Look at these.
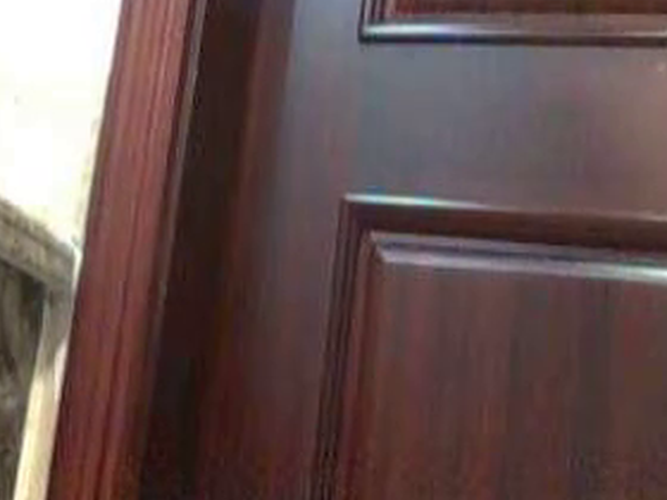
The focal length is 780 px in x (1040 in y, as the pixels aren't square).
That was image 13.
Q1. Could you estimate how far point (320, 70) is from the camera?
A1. Approximately 77.9 centimetres.

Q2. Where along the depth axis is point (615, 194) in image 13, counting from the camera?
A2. Approximately 67.3 centimetres.

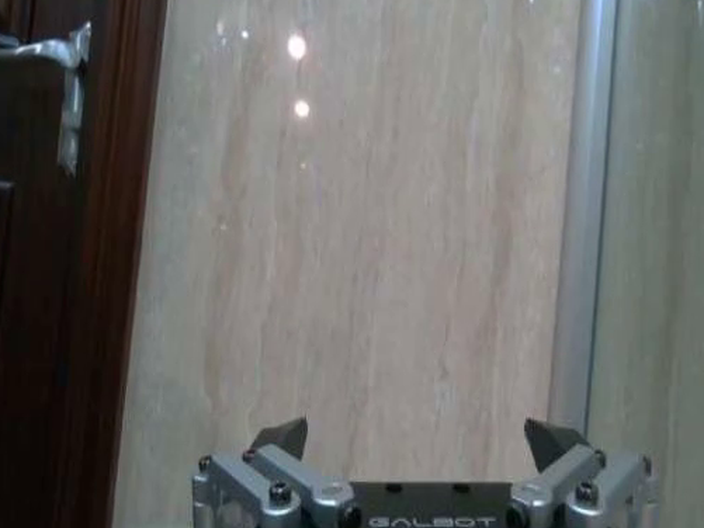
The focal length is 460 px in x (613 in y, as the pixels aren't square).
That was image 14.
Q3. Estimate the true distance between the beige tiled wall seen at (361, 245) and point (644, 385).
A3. Approximately 36.1 centimetres.

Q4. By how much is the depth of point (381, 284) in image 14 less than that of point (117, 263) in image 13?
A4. 13.6 centimetres.

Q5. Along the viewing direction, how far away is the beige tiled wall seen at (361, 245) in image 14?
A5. Approximately 52.3 centimetres.

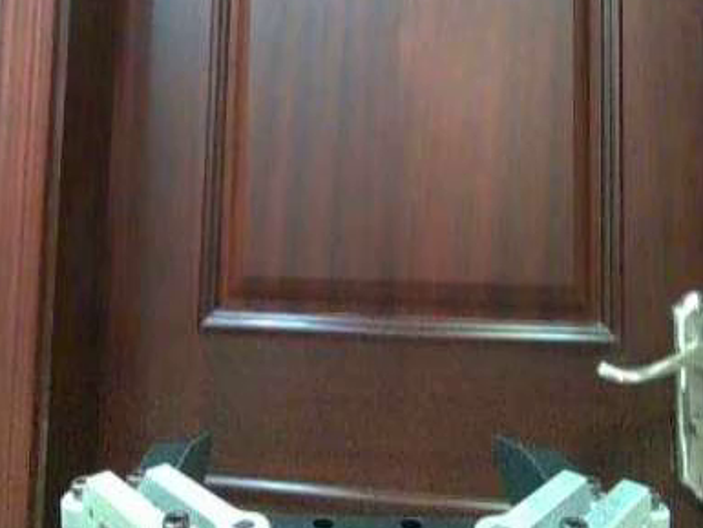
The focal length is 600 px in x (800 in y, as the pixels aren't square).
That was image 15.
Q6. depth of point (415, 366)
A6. Approximately 62.7 centimetres.

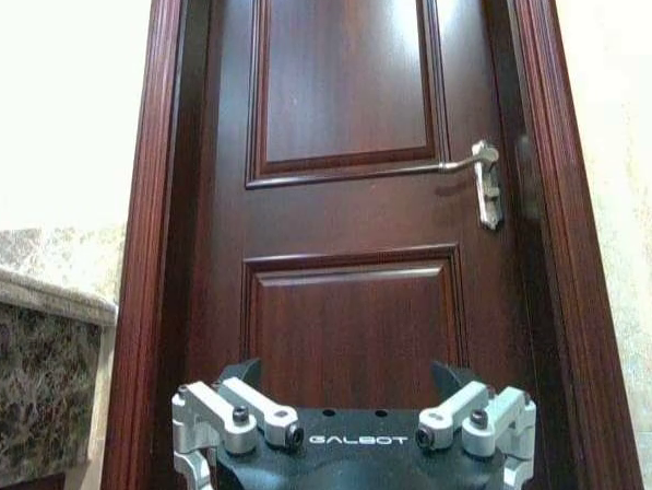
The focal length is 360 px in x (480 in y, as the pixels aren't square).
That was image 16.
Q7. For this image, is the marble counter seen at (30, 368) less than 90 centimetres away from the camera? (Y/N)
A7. Y.

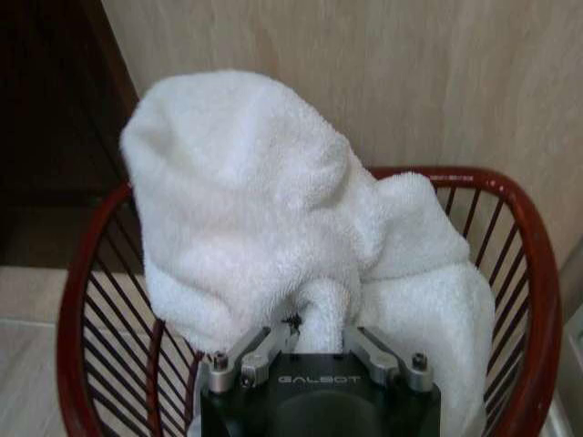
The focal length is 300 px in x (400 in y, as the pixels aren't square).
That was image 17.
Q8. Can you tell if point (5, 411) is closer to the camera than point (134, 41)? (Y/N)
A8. N.

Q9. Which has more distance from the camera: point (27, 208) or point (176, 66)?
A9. Point (27, 208).

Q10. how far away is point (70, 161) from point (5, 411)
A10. Approximately 43.6 centimetres.

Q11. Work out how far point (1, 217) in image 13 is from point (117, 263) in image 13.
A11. Approximately 10.5 centimetres.

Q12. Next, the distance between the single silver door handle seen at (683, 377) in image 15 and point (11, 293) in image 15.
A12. Approximately 65.1 centimetres.

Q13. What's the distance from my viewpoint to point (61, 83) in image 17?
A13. Approximately 43.8 centimetres.

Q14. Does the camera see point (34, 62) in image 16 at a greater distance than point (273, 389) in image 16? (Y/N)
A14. Y.

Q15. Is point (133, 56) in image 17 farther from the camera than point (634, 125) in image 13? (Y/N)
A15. N.

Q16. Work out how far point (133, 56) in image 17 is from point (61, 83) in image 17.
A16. Approximately 24.0 centimetres.

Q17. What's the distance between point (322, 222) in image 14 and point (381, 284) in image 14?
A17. Approximately 8.5 centimetres.

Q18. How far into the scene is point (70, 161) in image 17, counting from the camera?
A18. Approximately 54.2 centimetres.

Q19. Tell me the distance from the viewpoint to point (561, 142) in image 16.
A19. Approximately 60.6 centimetres.

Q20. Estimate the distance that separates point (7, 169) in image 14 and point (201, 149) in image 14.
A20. Approximately 26.8 centimetres.

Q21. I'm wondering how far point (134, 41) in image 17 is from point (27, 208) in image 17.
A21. Approximately 59.8 centimetres.

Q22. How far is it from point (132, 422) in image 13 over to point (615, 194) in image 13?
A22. Approximately 43.5 centimetres.

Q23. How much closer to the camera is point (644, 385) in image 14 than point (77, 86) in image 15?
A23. 10.2 centimetres.

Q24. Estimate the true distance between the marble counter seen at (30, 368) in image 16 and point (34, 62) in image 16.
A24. Approximately 59.0 centimetres.

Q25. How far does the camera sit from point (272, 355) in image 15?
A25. Approximately 64.8 centimetres.

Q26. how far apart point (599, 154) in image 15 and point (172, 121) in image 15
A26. Approximately 46.4 centimetres.

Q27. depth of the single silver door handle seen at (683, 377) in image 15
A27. Approximately 58.1 centimetres.

